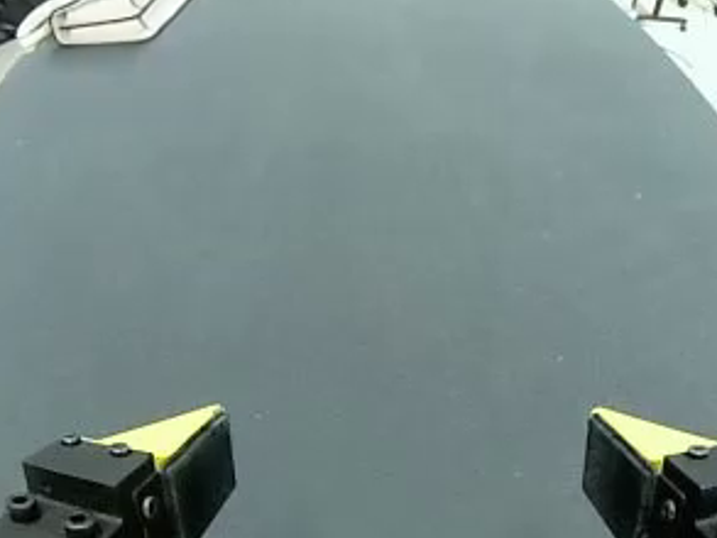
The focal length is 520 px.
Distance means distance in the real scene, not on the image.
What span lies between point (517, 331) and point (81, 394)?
0.232 meters

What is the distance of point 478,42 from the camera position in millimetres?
420

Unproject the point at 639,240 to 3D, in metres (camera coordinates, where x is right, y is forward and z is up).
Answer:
(0.170, 0.282, 0.016)

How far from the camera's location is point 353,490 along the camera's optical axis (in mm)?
213

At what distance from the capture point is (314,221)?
0.305 meters

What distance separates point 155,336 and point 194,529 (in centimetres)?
18.8

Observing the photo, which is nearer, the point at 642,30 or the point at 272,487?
the point at 272,487

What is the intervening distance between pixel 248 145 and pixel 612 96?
0.289 meters

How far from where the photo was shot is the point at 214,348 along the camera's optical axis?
0.259 meters

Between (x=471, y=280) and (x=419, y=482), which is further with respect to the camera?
(x=471, y=280)

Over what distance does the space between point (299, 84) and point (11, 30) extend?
10.017 ft

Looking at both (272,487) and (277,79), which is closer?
(272,487)

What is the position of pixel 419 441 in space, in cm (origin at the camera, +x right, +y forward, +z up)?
(2.7, 22.5, -7.8)

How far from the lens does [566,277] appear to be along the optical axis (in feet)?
0.889

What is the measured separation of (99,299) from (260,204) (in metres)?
0.116

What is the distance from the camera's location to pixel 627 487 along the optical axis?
0.280 ft

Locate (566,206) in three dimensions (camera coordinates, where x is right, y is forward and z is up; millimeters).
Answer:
(128, 301, 38)

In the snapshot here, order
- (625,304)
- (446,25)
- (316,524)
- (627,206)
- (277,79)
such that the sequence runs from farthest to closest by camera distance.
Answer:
(446,25) → (277,79) → (627,206) → (625,304) → (316,524)

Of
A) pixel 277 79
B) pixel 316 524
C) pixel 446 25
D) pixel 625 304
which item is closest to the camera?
pixel 316 524

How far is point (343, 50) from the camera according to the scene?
421 mm

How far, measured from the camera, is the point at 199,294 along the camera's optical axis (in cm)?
27.9

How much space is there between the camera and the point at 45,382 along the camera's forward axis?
249 millimetres

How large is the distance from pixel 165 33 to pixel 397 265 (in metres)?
0.380
